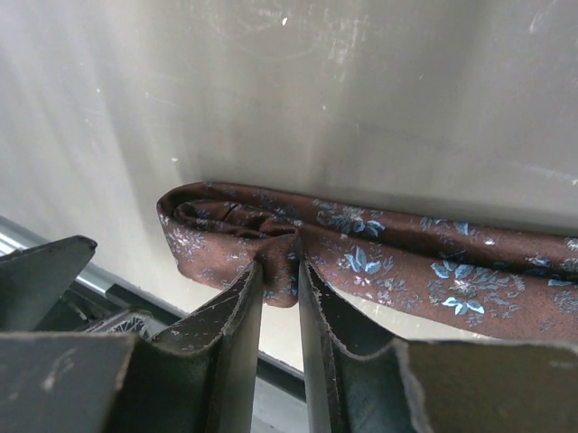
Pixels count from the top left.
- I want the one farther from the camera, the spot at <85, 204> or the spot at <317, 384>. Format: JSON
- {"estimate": "spot at <85, 204>"}
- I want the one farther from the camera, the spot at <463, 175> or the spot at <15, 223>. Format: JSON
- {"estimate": "spot at <15, 223>"}
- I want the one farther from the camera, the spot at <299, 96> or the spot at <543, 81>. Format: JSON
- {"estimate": "spot at <299, 96>"}
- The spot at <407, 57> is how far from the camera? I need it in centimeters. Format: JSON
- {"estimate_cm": 10.3}
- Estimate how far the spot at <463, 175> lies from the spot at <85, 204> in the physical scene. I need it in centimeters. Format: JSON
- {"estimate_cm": 24.8}
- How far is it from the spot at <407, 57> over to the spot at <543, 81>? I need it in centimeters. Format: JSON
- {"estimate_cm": 3.5}
